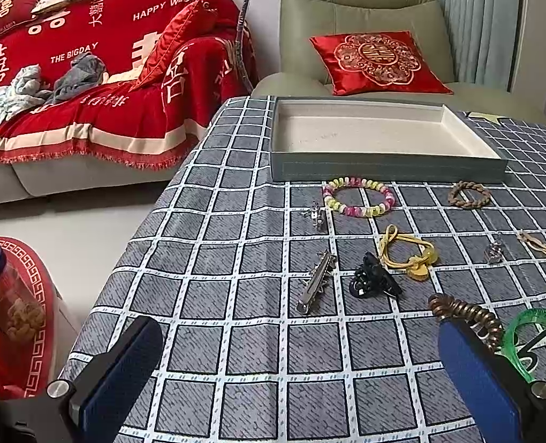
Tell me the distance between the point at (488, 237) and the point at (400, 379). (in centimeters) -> 18.2 centimeters
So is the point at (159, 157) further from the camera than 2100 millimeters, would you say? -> No
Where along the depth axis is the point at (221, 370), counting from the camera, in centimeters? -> 19.2 centimeters
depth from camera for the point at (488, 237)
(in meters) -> 0.271 meters
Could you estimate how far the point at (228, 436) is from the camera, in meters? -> 0.156 meters
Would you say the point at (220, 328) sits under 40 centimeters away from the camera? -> Yes
